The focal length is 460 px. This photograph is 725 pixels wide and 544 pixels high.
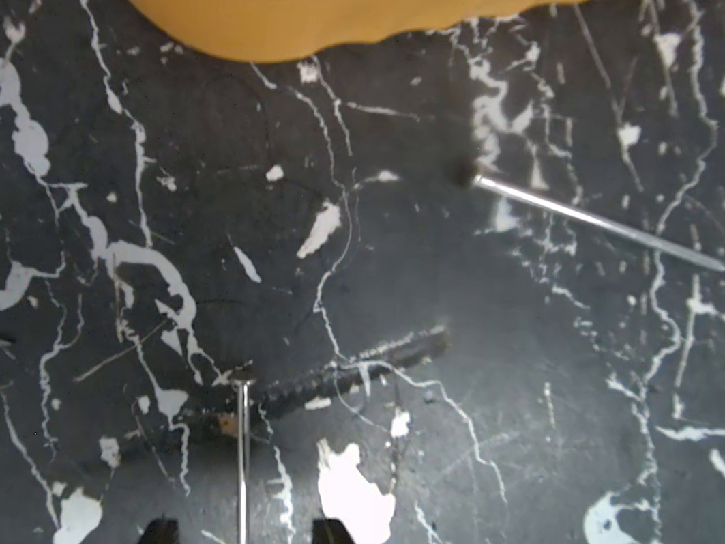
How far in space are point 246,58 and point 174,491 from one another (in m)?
0.104

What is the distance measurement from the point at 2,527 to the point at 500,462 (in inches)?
5.30

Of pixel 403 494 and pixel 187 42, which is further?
pixel 403 494

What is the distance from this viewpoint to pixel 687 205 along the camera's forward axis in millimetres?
141

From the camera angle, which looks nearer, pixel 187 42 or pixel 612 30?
pixel 187 42

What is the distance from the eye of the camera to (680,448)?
14.7cm

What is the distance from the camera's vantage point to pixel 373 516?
0.127 m

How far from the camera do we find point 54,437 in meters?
0.103

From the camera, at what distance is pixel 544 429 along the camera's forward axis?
0.449 ft

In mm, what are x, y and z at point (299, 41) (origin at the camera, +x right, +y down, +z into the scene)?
(-14, -45, 96)

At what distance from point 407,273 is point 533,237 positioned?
0.033 m

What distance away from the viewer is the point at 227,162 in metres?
0.110

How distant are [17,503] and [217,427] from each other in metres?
0.057

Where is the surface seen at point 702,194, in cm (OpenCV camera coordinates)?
(8.3, -1.8, 14.2)

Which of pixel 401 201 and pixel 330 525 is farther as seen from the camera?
pixel 401 201

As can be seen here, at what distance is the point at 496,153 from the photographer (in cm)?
12.7

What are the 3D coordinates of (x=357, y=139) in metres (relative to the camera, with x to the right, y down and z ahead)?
(-0.003, -0.031, 0.117)

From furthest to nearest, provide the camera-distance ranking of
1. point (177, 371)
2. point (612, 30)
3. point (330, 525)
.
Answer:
point (612, 30)
point (177, 371)
point (330, 525)

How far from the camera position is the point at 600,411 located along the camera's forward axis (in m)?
0.140

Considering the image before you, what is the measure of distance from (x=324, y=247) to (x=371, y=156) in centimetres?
2.4

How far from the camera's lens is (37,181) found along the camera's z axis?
98 millimetres

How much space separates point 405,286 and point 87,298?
0.081m

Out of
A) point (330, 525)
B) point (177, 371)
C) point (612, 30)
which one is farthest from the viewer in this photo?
point (612, 30)
